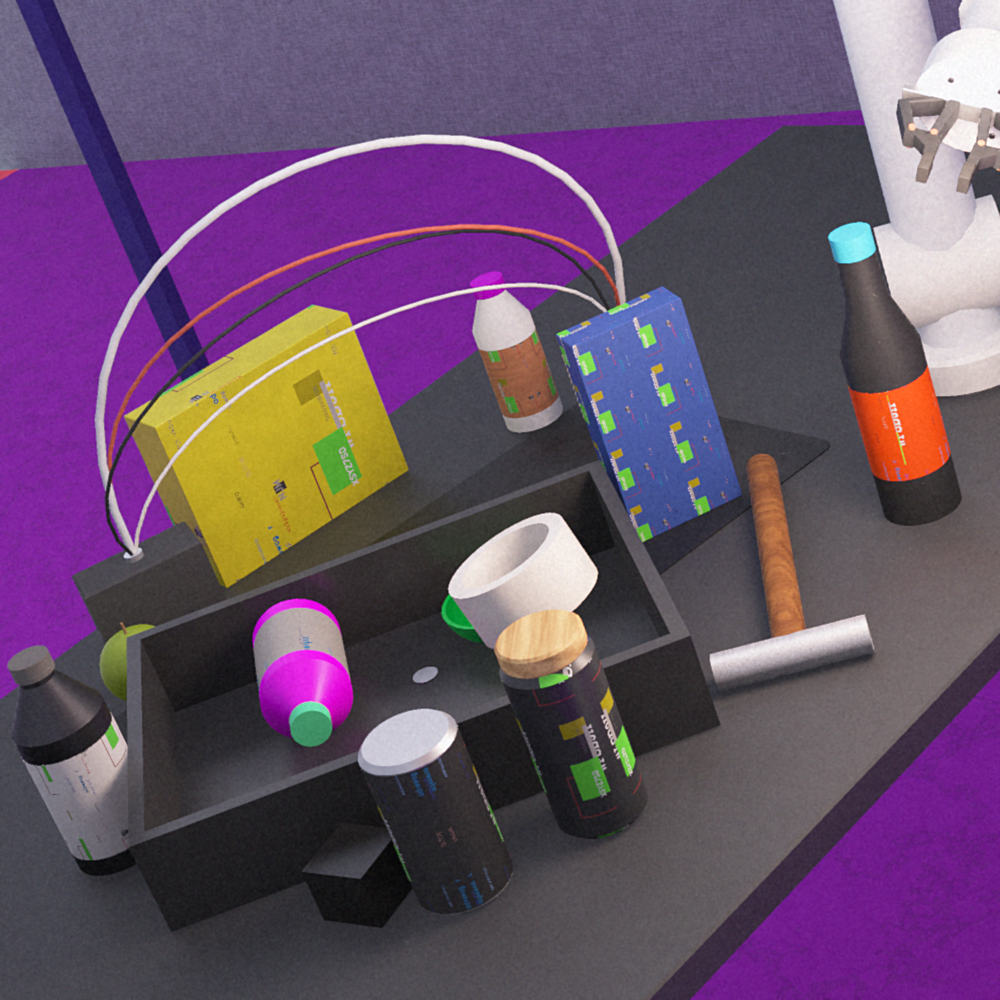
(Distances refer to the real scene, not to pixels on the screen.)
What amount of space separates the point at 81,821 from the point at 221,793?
112 mm

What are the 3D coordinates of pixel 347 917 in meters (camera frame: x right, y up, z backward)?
(-0.100, -0.273, -1.400)

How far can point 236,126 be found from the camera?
571.6cm

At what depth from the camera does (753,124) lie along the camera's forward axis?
464.8 cm

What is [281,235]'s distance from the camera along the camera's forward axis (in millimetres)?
5038

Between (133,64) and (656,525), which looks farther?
(133,64)

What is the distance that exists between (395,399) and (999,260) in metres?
2.336

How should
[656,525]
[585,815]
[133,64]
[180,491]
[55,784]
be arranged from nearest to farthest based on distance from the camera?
[585,815], [55,784], [656,525], [180,491], [133,64]

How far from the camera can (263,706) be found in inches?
62.51

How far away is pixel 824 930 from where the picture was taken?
2.323 m

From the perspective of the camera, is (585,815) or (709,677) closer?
(585,815)

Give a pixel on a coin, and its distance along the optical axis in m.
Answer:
(425,675), 1.635 m

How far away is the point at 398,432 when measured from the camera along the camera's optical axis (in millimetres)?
2061

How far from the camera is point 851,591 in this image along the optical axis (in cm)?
155.6

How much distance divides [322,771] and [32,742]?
0.219 m

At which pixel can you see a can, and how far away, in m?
[436, 811], 1.332 m

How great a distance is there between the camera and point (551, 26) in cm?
488.4

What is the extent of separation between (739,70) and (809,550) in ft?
10.435

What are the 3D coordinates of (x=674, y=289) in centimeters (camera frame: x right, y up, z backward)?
(17.5, 21.1, -214.7)
